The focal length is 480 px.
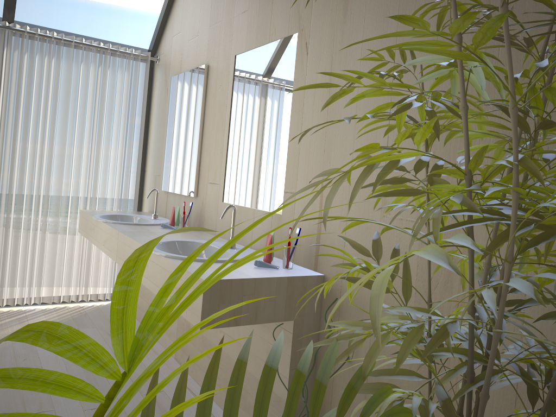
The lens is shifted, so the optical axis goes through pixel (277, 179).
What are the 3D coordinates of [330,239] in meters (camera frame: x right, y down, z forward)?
(0.21, 0.24, 1.95)

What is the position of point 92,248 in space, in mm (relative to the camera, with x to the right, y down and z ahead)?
(-1484, 548, 3835)

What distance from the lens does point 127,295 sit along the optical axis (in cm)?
20

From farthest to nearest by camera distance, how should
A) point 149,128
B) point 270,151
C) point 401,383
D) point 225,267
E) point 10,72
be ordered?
point 149,128 > point 10,72 > point 270,151 > point 225,267 > point 401,383

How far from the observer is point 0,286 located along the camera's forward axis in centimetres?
357

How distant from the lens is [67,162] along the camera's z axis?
3.74 metres

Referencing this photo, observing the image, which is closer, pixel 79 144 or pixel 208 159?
pixel 208 159

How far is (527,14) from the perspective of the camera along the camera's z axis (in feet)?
4.28

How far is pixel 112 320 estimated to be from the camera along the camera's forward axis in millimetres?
211

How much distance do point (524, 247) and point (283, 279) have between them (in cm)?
130

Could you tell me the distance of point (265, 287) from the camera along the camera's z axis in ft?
5.95

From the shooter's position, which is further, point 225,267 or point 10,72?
point 10,72

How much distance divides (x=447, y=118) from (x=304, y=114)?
4.02 ft

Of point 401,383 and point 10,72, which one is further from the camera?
point 10,72

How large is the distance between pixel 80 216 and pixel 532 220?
3.52 metres

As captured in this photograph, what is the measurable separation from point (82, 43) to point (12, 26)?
1.57 ft

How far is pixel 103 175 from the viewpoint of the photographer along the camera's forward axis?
3.89 metres

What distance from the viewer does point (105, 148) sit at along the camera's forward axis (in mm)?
3896

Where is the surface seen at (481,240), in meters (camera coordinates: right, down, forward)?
(0.58, 0.17, 1.37)

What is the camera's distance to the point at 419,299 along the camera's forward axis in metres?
1.54

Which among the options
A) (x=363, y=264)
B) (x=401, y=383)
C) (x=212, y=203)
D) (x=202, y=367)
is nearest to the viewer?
(x=363, y=264)

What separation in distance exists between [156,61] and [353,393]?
12.7ft

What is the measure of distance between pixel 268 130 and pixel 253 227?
2234 mm
